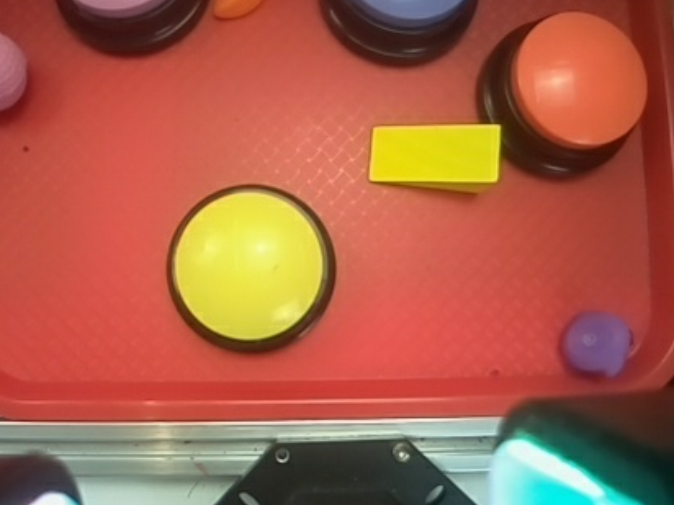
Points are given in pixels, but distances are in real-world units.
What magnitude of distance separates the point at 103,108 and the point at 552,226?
10.09 inches

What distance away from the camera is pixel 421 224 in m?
0.30

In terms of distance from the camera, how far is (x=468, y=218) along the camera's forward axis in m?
0.30

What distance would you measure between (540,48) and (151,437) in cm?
28.4

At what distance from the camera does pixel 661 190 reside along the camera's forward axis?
1.012ft

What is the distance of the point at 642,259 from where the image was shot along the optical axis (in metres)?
0.31

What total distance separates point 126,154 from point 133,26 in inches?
2.61

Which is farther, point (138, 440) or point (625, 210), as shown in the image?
point (625, 210)

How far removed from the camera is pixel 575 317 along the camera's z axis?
11.75 inches

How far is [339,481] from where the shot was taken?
26.6 cm

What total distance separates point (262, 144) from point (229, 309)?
0.311 ft

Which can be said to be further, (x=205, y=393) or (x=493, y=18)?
(x=493, y=18)

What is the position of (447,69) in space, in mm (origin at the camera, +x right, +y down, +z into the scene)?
(62, -102, 311)

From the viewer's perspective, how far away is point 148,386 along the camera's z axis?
277 millimetres

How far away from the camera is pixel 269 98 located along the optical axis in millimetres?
299

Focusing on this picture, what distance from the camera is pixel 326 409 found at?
0.905 feet

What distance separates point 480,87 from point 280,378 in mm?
193

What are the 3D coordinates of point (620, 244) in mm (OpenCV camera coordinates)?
(160, -5, 311)

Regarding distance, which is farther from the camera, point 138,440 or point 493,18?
point 493,18

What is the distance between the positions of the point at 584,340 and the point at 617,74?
13.7 centimetres

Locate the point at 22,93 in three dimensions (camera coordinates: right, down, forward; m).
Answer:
(-0.172, -0.088, 0.283)
